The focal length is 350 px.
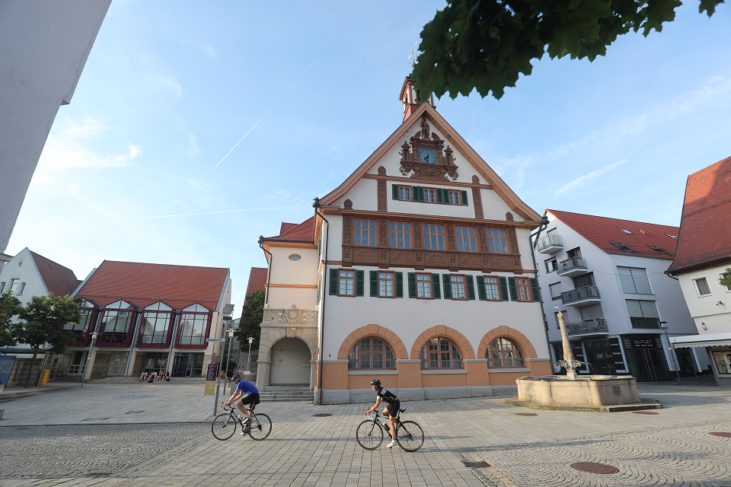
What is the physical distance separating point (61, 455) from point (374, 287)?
1405cm

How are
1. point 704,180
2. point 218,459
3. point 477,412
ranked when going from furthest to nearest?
point 704,180 → point 477,412 → point 218,459

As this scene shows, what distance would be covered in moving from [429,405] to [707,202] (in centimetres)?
2766

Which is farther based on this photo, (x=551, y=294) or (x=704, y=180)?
(x=551, y=294)

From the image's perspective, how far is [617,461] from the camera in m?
7.02

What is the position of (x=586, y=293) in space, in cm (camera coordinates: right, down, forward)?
(1933, 436, 3061)

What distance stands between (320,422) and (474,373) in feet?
33.9

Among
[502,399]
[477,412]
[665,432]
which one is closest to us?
[665,432]

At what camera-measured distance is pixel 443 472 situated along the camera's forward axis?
21.7ft

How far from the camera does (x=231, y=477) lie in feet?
21.5

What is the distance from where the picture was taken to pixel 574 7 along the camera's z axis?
6.95 ft

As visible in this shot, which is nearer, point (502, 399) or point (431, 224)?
point (502, 399)

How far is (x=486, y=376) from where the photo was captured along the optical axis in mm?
19625

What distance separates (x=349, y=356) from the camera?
62.0 ft

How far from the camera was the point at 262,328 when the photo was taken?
72.0 feet

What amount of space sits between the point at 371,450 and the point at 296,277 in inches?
686

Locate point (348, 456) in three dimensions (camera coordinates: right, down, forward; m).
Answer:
(-0.38, 4.77, 7.82)

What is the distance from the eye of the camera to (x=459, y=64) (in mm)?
2516

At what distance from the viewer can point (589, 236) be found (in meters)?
32.0

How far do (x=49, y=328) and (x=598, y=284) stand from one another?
4577 centimetres

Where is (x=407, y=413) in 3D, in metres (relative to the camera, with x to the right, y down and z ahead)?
(1.71, 6.91, 14.21)

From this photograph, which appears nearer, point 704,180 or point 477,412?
point 477,412

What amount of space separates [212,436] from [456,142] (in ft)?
70.0
